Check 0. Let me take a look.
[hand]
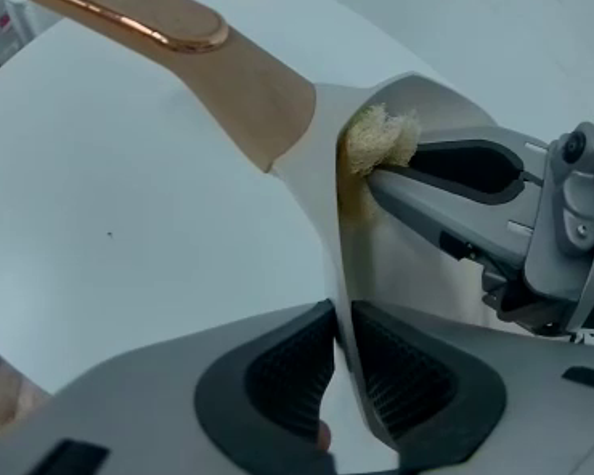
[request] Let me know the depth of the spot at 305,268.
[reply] 18.4 cm
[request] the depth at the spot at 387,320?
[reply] 9.3 cm
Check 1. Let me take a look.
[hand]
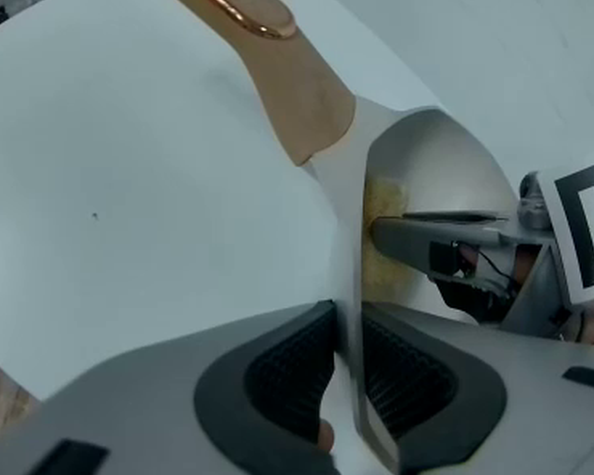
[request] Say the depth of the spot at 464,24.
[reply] 35.1 cm
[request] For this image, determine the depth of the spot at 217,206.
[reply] 17.0 cm
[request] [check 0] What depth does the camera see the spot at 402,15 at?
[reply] 40.3 cm
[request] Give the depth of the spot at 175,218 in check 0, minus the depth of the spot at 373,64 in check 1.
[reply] -14.1 cm
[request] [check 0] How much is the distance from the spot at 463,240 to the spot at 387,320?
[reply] 5.5 cm
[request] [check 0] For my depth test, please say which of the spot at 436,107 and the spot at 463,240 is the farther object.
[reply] the spot at 436,107
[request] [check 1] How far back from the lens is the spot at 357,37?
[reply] 30.5 cm
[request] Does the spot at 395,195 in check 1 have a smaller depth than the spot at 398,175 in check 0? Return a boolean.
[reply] false
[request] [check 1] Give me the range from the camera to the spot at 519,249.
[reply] 8.9 cm
